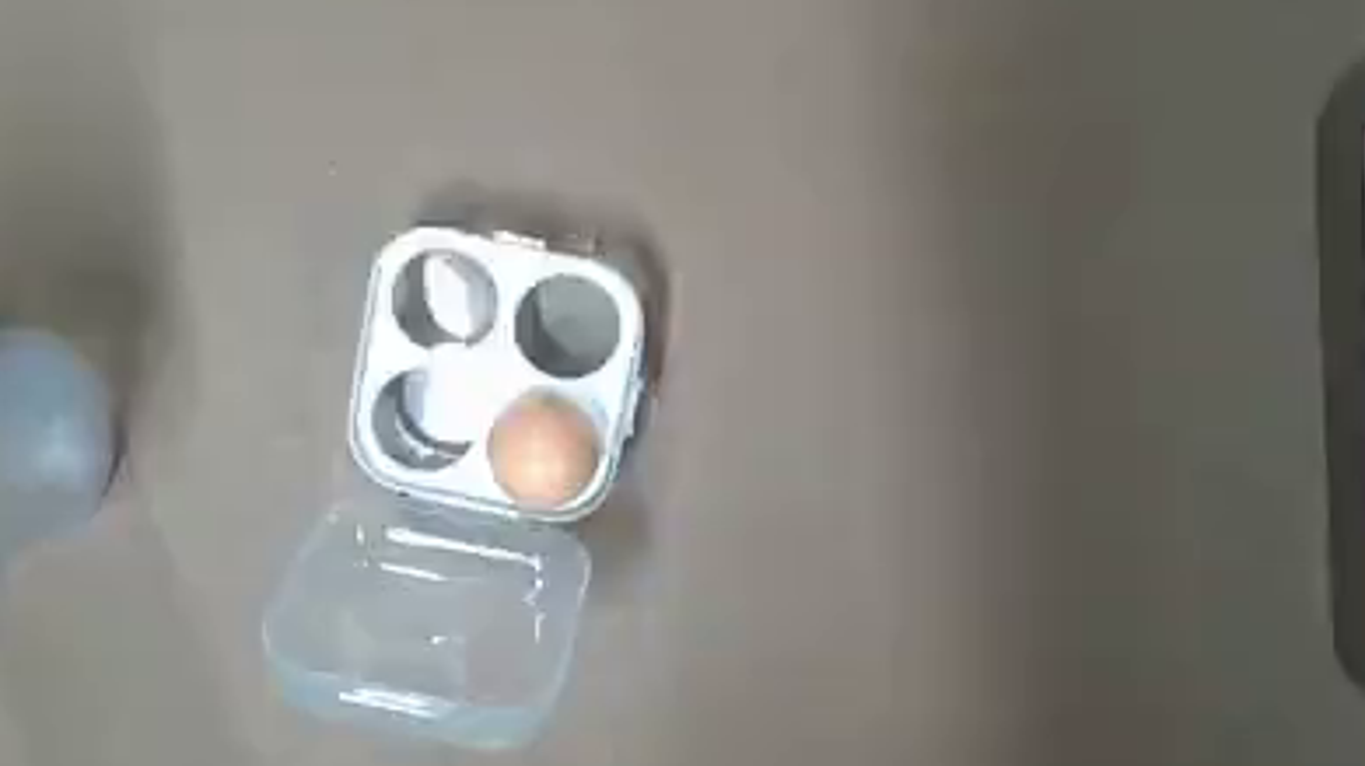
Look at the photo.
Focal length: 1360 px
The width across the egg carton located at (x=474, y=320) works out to 10.9cm.
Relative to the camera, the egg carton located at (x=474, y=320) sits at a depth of 52.3cm.
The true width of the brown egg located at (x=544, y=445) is 4.1cm.
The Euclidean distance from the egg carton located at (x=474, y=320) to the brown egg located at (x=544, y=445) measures 6.1cm.
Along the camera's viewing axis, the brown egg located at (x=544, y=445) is 50.0cm out.
